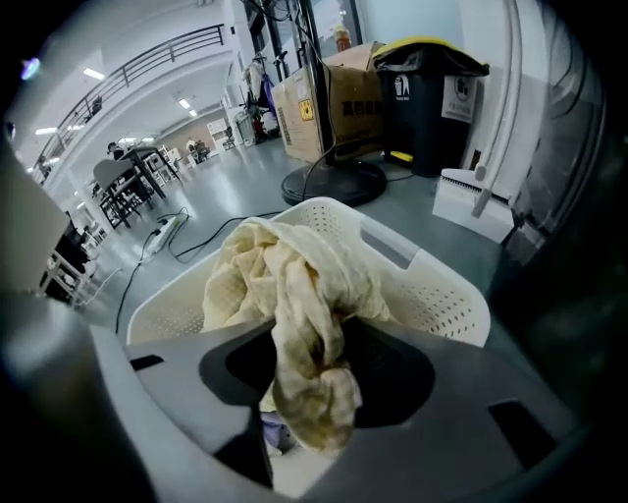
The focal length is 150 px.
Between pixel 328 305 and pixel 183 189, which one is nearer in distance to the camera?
pixel 328 305

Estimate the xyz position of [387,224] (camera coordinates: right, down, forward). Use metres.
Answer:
(0.182, -0.057, 0.364)

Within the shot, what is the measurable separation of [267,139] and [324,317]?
3103mm

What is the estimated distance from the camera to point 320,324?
0.077m

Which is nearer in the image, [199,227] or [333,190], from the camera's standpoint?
[333,190]

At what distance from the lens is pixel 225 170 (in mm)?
1212

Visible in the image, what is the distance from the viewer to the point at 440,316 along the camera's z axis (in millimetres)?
124

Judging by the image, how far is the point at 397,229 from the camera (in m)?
0.347

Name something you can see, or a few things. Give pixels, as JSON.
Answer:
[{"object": "cream cloth", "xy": [304, 343]}]

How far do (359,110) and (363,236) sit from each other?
827 mm

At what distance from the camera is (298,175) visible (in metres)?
0.564

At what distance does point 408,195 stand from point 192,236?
0.820 meters

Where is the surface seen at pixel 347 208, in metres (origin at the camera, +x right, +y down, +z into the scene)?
(0.040, -0.049, 0.189)

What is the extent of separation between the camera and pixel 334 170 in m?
0.507

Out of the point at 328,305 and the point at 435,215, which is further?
the point at 435,215

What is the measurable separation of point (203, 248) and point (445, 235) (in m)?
0.714

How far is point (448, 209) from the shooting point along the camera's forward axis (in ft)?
1.053

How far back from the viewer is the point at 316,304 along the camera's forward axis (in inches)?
3.19
